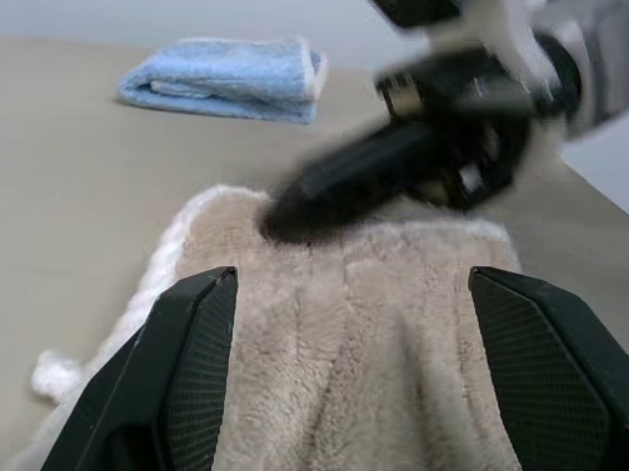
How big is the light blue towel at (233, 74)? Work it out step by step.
Physical span ≈ 16.5 cm
Opposite edges: (137, 66), (323, 83)
Span in the image = sqrt((323 - 137)^2 + (83 - 66)^2) = 187 px
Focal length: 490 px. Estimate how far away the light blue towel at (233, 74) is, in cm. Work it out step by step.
Depth = focal length * physical span / span in the image = 490 * 16.5 / 187 = 43.2 cm
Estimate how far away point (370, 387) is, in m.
0.124
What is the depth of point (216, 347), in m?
0.084
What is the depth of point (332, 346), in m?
0.132
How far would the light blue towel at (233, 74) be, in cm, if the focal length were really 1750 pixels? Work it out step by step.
Depth = focal length * physical span / span in the image = 1750 * 16.5 / 187 = 154.4 cm
